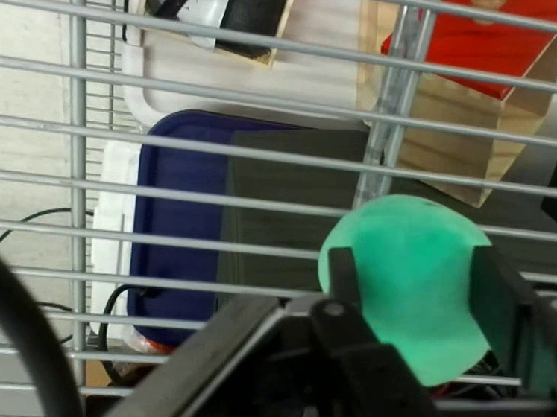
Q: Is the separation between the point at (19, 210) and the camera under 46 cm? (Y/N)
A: N
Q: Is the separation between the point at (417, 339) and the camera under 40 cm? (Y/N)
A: Y
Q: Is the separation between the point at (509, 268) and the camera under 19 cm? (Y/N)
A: Y
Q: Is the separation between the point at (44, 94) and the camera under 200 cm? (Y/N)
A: Y
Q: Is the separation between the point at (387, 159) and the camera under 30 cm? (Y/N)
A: Y
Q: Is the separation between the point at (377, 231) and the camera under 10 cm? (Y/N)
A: N
